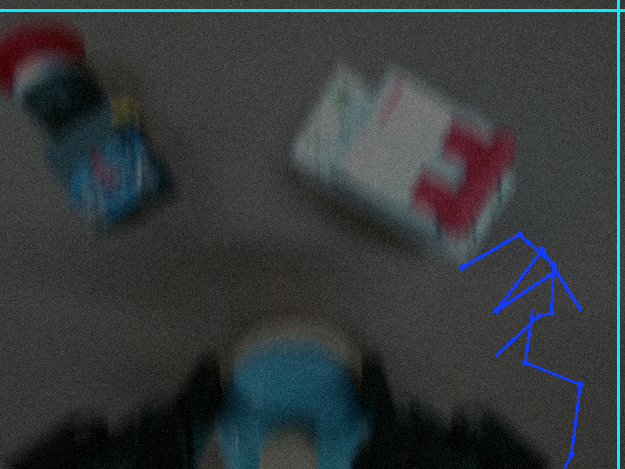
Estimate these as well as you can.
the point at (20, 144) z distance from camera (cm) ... 17.4
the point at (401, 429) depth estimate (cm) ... 10.3
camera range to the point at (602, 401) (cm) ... 18.6
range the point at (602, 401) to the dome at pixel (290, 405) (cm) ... 16.2
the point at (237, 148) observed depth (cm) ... 17.6
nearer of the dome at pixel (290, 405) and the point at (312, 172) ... dome at pixel (290, 405)
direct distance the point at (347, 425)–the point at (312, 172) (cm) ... 9.7
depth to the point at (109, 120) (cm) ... 14.7
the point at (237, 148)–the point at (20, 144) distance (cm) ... 10.1
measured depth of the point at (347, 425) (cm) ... 13.5
